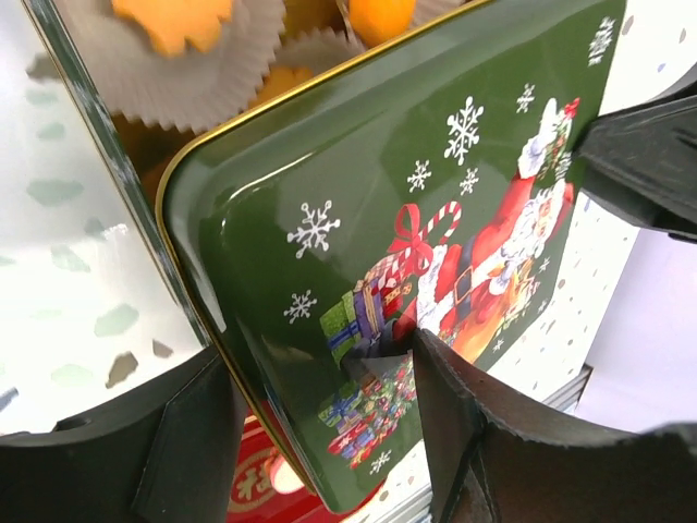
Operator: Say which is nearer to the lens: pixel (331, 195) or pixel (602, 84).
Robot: pixel (331, 195)
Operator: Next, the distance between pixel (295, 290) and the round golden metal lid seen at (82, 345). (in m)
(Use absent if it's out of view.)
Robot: absent
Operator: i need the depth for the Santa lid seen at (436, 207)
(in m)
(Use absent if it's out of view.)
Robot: 0.123 meters
